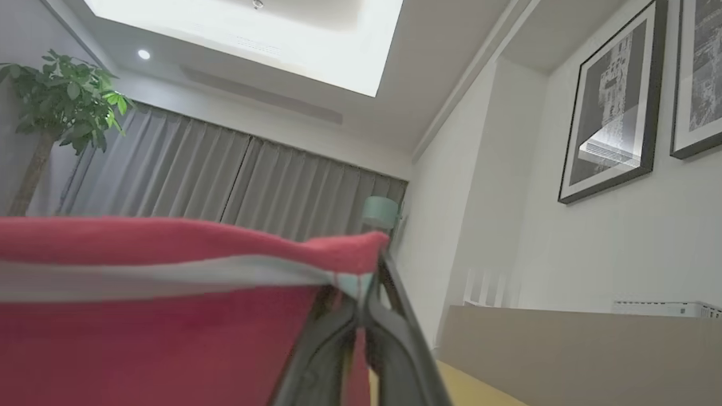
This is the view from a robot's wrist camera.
Is the surface at (x=207, y=55) nearer than 590 cm to the camera or not? Answer yes or no.
=> yes
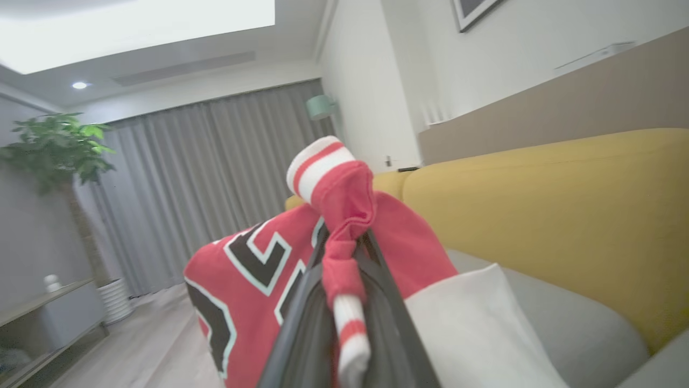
Is the surface at (x=230, y=141) nearer than 130 cm to the camera or not? Answer yes or no.
=> no
